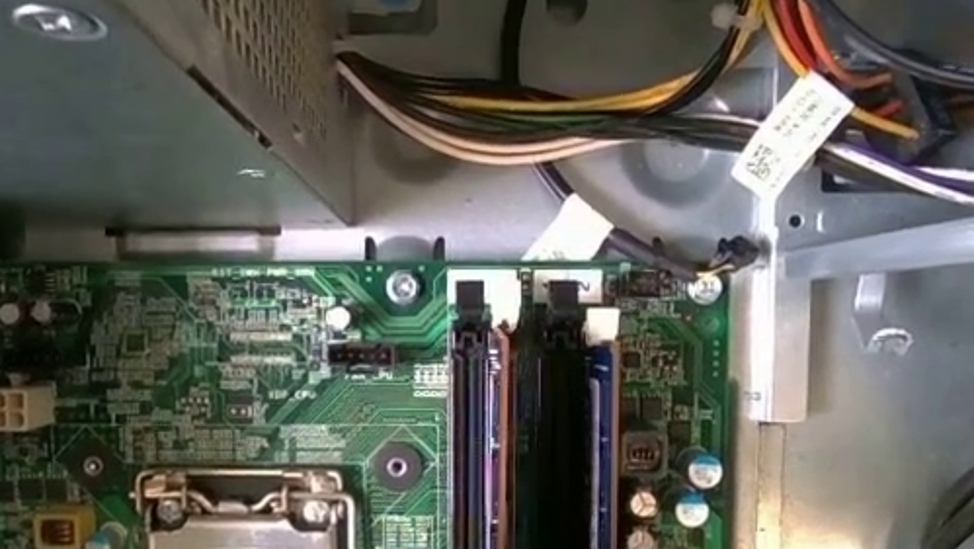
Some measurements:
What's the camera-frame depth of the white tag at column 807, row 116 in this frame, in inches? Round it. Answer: About 6 in
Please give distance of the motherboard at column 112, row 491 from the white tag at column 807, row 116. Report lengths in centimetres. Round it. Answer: About 18 cm
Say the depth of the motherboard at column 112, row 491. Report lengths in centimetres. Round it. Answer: About 19 cm
